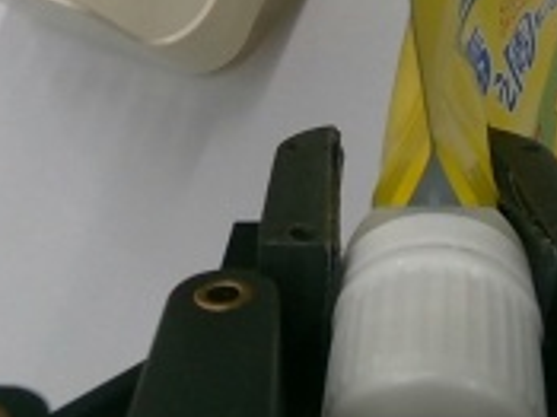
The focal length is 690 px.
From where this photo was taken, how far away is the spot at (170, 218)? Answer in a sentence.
It's 11.4in away.
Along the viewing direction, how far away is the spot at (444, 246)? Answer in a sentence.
I'd say 3.0in.
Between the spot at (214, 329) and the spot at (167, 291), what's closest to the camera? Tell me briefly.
The spot at (214, 329).
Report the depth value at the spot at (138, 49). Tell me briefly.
Somewhere near 10.2in.
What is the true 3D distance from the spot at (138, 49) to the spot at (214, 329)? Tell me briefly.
~8.1in
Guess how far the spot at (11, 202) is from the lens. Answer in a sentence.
The spot at (11, 202) sits about 12.4in away.
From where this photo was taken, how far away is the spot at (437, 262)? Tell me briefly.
Looks like 3.0in.
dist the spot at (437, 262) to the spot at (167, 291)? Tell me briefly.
About 8.7in.
